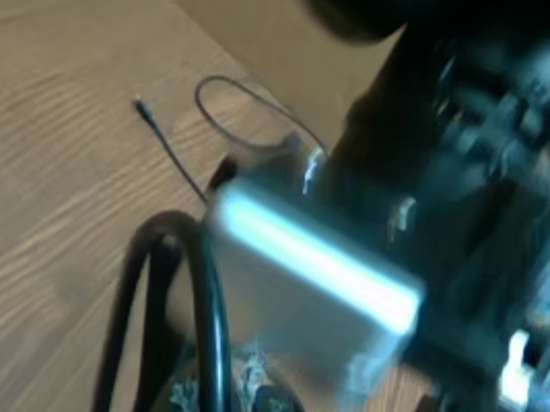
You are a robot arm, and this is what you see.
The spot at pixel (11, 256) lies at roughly 53 cm from the camera.
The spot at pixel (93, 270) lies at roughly 57 cm from the camera.
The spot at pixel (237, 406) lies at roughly 9 cm from the camera.
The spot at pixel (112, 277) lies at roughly 58 cm from the camera.
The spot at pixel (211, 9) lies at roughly 96 cm from the camera.
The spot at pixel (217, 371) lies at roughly 9 cm from the camera.
